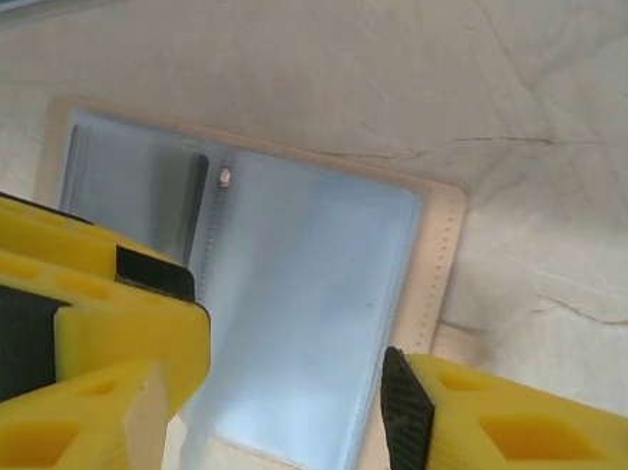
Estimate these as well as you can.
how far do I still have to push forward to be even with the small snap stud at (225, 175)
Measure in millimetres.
Around 104 mm to go.
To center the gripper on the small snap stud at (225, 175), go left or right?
I'm going with left.
